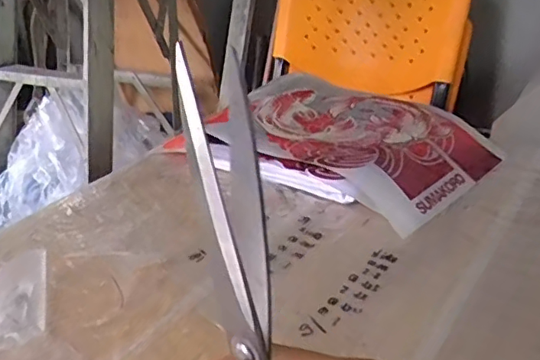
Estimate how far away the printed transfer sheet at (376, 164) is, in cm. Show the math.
Edge pixels: (269, 82), (461, 195)
Physical size ≈ 30.4 cm
Apparent size = √((461 - 269)² + (195 - 82)²) = 223 px
Focal length ≈ 550 px
Depth = focal length × physical size / apparent size = 550 × 30.4 / 223 = 75.0 cm
